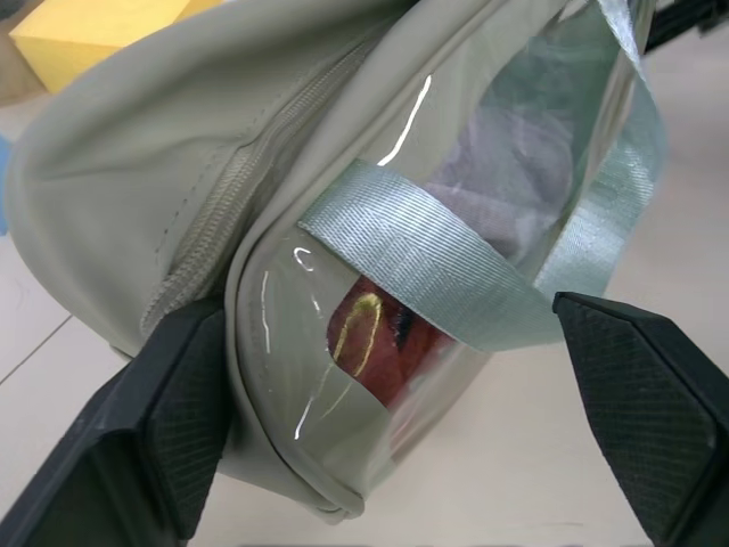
Prompt: Is it the case that the point at (489, 247) is closer to the camera than the point at (456, 439)? Write 1 for yes and 0 for no.
Response: 1

Prompt: the depth at the point at (34, 129) (inches)? Leave out the unit.
Response: 3.1

Prompt: I'd like to know the distance between the point at (443, 271) and the point at (391, 415). Give it in inches. Leave out the unit.
Response: 1.5

Prompt: How far does the camera sit from the point at (443, 271) (inches)? Leave out the unit.
Response: 4.0

Prompt: The point at (527, 287) — depth (inches)? Leave out the unit.
Response: 4.3

